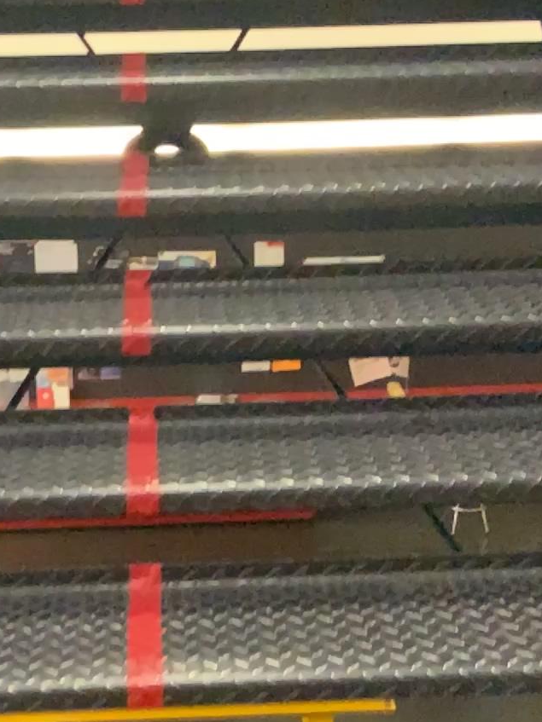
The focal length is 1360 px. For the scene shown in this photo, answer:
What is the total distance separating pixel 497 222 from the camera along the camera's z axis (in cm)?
264

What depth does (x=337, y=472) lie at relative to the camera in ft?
7.04

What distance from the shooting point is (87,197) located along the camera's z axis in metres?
2.62

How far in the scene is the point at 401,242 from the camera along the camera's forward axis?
2.59 meters

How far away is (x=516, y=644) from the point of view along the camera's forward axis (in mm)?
1874

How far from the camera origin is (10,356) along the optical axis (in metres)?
2.30

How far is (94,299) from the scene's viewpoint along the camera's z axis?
241 cm

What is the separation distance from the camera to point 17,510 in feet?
7.01

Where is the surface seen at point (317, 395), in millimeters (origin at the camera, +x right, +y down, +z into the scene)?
(80, 59, 2319)

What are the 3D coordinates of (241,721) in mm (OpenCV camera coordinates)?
(-39, 493, 1826)

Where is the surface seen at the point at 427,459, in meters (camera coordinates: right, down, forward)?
(0.25, 0.16, 2.15)

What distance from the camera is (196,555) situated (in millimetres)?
2115
